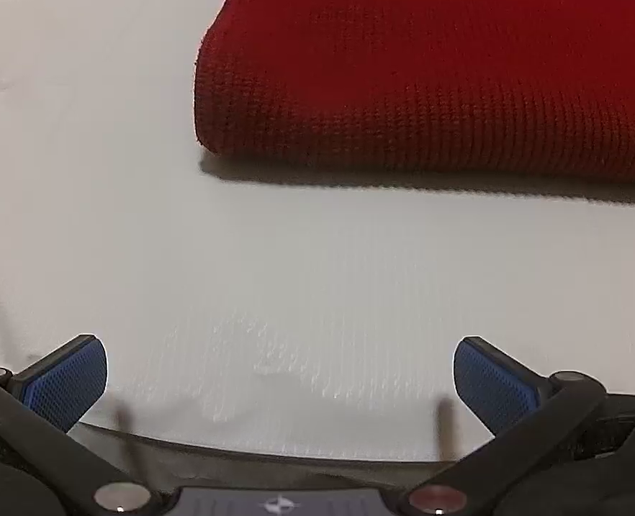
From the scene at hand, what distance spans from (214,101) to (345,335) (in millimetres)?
117

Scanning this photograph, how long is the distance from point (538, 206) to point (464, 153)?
0.046 metres

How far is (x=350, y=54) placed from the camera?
24.8 centimetres

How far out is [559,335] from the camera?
0.661 ft

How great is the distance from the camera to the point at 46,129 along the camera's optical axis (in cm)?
28.1

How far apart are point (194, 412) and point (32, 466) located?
4.87 inches

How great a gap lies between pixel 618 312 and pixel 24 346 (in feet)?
0.828

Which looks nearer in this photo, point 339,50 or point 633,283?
point 633,283

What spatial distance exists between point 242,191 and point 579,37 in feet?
0.692

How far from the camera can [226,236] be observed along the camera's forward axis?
233mm

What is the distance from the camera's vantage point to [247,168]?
0.841ft

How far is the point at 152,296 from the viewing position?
0.703ft

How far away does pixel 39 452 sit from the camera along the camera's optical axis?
6.8 centimetres

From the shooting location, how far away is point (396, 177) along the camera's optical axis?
25.1 cm

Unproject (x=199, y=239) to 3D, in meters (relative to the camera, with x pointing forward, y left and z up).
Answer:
(0.232, 0.052, 0.008)

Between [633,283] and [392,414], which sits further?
[633,283]

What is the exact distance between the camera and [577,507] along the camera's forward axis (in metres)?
0.058

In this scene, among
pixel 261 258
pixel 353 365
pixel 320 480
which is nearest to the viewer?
pixel 320 480

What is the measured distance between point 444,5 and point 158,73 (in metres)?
0.180

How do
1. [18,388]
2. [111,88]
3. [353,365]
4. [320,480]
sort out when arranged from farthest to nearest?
[111,88] > [353,365] > [320,480] > [18,388]

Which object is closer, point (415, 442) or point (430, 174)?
point (415, 442)

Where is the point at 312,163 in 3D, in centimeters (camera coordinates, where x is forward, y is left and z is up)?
(24.2, 0.2, 4.3)

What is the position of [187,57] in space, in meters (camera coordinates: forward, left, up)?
(0.321, 0.083, 0.128)
